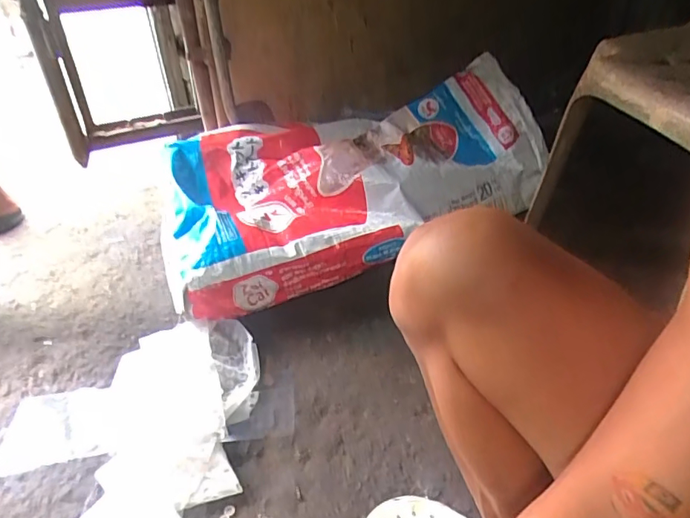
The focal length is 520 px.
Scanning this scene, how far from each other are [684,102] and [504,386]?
1.658 feet

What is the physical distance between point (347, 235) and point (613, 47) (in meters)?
0.501

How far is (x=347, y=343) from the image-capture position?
0.904 metres

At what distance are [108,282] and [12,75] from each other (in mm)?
564

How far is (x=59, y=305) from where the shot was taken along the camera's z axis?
3.248 feet

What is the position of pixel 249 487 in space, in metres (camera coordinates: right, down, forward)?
(-0.132, 0.318, 0.719)

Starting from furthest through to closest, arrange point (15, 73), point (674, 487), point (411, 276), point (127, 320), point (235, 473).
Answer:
point (15, 73), point (127, 320), point (235, 473), point (411, 276), point (674, 487)

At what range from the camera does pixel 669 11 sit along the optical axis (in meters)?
1.309

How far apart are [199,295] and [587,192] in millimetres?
835

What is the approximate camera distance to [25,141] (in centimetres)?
123.1

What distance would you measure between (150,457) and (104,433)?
0.295 feet

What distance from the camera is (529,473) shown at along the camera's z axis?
422 mm

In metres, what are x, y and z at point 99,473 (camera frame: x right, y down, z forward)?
(-0.349, 0.305, 0.738)

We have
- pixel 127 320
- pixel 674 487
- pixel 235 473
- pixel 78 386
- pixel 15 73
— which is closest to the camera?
pixel 674 487

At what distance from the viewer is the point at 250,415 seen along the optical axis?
31.04 inches

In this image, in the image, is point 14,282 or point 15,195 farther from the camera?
point 15,195

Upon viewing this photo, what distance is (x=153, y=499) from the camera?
27.57 inches

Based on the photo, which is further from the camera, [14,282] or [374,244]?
[14,282]

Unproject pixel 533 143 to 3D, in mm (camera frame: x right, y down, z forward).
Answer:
(368, -224, 1007)

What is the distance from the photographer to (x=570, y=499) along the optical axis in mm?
323

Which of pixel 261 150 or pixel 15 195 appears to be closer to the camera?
pixel 261 150

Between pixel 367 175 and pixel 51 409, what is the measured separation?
65.6 cm

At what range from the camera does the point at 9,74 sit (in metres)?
1.177
